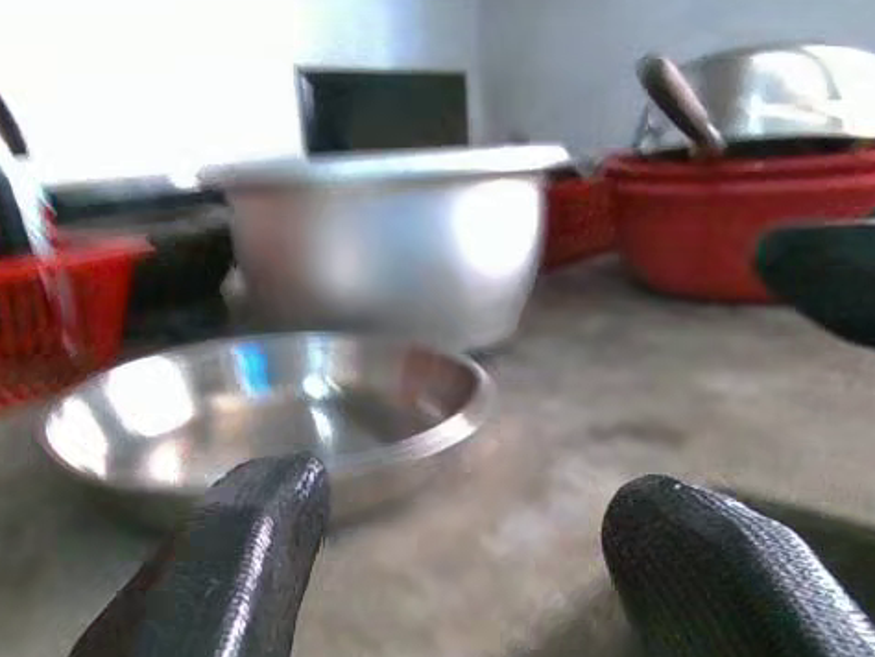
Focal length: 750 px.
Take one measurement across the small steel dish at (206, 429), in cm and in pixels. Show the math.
Physical size ~ 17.3 cm
Edges: (41, 433), (482, 423)
Size in the image = sqrt((482 - 41)**2 + (433 - 423)**2) = 441 px
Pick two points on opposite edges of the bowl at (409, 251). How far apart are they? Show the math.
Physical size ~ 19.5 cm
Edges: (237, 261), (541, 245)
Size in the image = sqrt((541 - 237)**2 + (261 - 245)**2) = 304 px
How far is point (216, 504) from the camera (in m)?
0.08
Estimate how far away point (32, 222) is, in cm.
43.5
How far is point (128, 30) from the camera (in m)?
0.68
